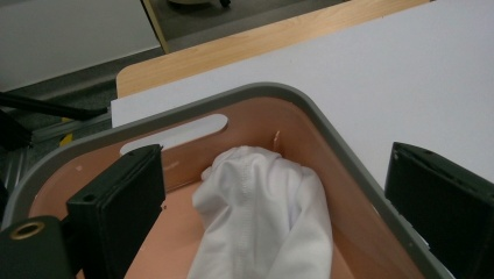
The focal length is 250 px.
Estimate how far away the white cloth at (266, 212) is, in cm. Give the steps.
Real span ~ 8.7 cm
Opposite edges: (198, 212), (327, 212)
Span in pixels = 327 - 198 = 129 px
Depth = focal length * real span / span in pixels = 250 * 8.7 / 129 = 16.9 cm
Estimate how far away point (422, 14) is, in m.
0.373
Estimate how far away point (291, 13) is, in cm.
154.3
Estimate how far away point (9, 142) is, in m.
1.081
